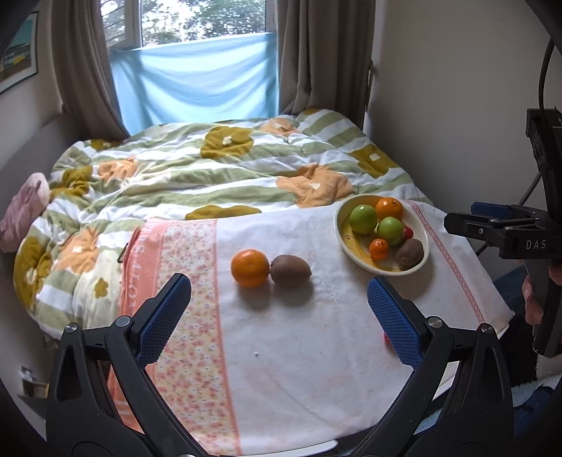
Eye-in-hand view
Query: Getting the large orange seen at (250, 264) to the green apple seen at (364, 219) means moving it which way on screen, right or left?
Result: Right
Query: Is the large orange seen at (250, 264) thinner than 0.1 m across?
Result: Yes
